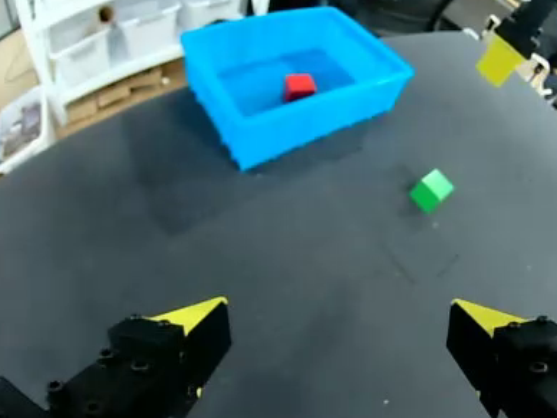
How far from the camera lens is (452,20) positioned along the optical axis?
179.3 cm

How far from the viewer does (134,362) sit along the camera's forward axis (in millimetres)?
67

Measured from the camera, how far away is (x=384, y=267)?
0.856ft

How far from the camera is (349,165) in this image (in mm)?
313

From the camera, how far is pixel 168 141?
0.30 metres

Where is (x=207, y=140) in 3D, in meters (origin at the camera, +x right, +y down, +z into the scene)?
(-0.077, -0.071, 0.310)

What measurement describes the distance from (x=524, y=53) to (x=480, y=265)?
0.762ft

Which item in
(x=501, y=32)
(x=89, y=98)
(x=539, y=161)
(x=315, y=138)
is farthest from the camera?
(x=89, y=98)

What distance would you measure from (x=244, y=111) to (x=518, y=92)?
0.60 meters

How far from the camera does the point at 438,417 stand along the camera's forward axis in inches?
7.61

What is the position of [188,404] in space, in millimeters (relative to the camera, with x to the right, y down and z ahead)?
(-30, 59, 76)

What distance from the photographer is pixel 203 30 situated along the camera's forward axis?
29.6cm

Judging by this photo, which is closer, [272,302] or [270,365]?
[270,365]

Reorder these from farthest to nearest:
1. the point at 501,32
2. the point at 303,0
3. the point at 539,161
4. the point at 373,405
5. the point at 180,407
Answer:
the point at 303,0 → the point at 539,161 → the point at 373,405 → the point at 501,32 → the point at 180,407

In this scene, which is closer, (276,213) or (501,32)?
(501,32)

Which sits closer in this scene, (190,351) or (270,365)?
(190,351)

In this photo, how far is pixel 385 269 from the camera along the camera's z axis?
261 mm

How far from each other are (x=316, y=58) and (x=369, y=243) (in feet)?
0.93

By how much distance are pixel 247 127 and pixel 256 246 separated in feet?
0.33

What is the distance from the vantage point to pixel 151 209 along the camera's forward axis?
0.27 metres

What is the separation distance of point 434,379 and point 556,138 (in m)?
0.57

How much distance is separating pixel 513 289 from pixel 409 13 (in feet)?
4.21

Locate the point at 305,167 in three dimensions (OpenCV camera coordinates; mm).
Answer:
(27, -42, 306)
